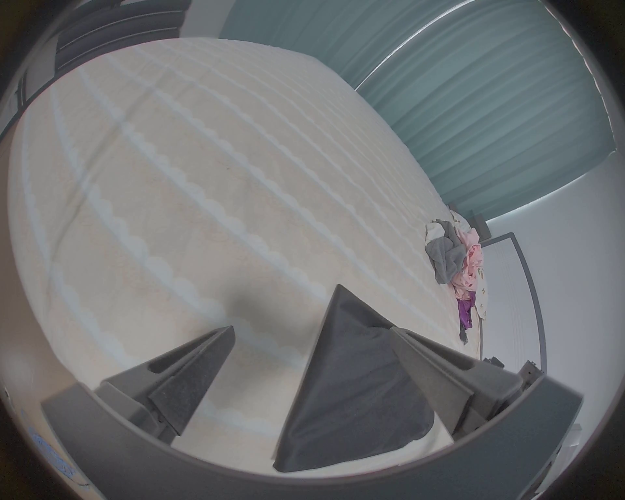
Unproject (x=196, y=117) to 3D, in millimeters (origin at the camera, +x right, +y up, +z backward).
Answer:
(-161, 186, -168)

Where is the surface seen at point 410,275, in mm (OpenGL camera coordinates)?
(218, -56, -338)

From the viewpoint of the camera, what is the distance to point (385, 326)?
8.63 inches

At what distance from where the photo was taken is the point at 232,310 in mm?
138

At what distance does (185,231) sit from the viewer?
134 millimetres

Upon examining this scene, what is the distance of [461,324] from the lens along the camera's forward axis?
50.4 cm

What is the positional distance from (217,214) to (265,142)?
14.4 cm

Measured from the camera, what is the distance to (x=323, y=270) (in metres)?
0.209

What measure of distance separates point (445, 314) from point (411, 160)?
0.855 meters

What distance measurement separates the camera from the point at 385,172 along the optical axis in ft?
1.490

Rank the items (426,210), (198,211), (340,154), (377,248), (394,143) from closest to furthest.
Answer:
(198,211) → (377,248) → (340,154) → (426,210) → (394,143)

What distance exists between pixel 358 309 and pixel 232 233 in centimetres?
17.4

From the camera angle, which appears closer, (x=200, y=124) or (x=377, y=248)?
(x=200, y=124)

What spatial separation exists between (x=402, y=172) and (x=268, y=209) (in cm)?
61.7

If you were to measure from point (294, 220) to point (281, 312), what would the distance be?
4.34 inches

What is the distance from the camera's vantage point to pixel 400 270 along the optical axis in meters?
0.319

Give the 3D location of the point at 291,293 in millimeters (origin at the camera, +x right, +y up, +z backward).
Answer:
(-22, -46, -176)

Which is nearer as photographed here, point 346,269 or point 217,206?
point 217,206

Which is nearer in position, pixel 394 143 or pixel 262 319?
pixel 262 319

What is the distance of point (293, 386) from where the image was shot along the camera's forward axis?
142 millimetres

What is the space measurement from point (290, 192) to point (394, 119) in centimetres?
146.3

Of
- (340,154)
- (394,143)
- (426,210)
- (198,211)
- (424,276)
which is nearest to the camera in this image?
(198,211)

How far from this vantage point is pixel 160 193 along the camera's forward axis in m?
0.127
